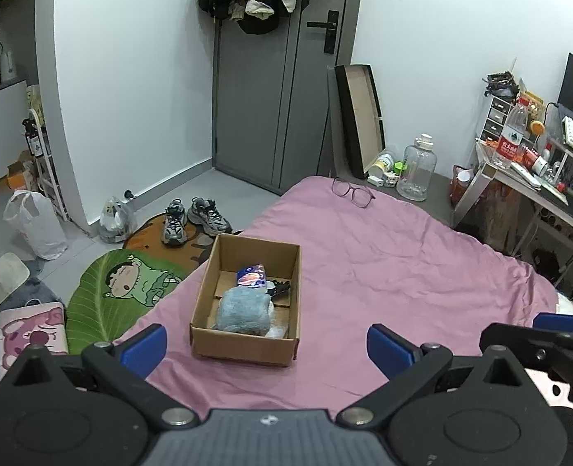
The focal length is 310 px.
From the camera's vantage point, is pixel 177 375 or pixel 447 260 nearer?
pixel 177 375

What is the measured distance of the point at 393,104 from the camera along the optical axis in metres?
1.222

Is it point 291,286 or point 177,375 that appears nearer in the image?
point 177,375

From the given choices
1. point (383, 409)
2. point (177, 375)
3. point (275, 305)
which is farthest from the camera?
point (275, 305)

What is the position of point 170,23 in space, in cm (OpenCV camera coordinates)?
(-53.7, -103.0, 115.8)

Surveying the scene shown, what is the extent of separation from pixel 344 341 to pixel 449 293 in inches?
11.72

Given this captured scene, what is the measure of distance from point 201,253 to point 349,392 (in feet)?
3.303

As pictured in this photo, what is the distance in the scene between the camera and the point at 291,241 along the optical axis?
0.715 meters

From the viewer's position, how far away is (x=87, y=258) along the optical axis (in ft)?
3.867

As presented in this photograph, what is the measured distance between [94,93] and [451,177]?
159.4cm

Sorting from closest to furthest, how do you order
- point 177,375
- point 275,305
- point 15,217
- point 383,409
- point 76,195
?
point 383,409, point 177,375, point 275,305, point 15,217, point 76,195

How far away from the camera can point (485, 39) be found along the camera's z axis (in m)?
0.842

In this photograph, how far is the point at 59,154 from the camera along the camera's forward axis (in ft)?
3.522

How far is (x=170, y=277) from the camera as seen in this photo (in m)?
1.176

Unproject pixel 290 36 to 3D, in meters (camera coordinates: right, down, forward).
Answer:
(0.032, -0.950, 1.272)

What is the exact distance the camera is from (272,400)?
415 millimetres

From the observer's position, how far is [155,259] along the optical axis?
1240 mm

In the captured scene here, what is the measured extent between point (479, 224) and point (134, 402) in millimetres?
1397

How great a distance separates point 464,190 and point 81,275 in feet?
5.095

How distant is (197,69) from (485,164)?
1457mm

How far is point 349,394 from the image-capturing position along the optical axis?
17.02 inches

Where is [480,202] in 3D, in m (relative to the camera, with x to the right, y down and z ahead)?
(0.810, -0.140, 1.091)

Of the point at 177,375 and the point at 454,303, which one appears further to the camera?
the point at 454,303
